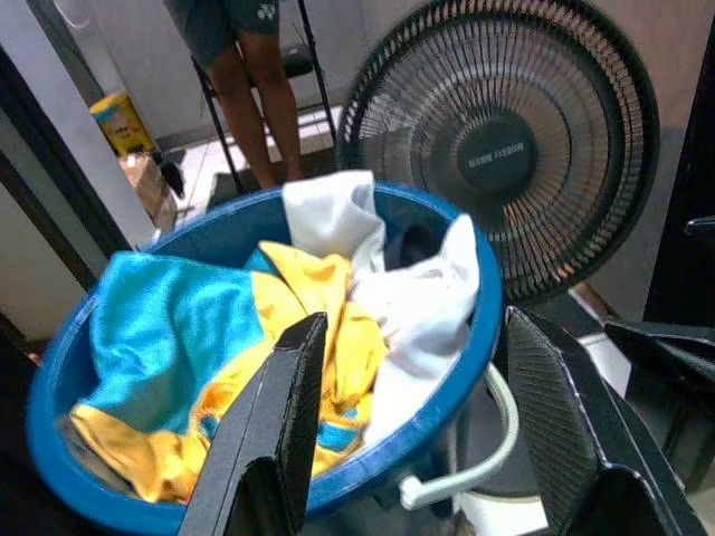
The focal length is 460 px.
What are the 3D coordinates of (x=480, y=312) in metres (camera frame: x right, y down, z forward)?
(0.068, 0.025, 0.265)

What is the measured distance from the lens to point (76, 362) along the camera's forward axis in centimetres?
30.5

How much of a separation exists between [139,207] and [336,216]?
109.2cm

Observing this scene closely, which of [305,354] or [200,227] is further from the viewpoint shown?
[200,227]

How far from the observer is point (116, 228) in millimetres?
1137

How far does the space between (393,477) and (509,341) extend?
4.89 inches

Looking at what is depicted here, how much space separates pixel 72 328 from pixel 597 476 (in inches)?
13.63

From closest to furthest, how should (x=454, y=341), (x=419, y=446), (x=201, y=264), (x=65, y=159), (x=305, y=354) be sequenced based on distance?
1. (x=305, y=354)
2. (x=419, y=446)
3. (x=454, y=341)
4. (x=201, y=264)
5. (x=65, y=159)

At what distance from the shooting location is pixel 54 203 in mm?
1010

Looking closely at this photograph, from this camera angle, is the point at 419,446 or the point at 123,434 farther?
the point at 123,434

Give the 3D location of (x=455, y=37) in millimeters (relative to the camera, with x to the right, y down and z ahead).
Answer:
(95, -239, 474)

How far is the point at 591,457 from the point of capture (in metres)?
0.069

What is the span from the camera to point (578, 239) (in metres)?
0.512

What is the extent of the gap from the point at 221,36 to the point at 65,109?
0.471 metres

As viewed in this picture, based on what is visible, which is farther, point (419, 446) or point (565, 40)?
point (565, 40)

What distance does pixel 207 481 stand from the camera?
2.64 inches

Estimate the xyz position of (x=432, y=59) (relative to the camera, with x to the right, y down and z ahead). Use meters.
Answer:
(0.073, -0.219, 0.481)

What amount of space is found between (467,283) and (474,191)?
0.740ft

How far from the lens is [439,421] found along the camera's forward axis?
210mm

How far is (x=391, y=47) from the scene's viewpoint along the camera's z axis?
47.3 cm

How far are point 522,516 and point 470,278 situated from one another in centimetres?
53.4

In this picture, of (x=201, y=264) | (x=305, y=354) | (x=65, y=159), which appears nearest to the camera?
(x=305, y=354)

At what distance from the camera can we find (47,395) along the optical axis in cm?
27.4
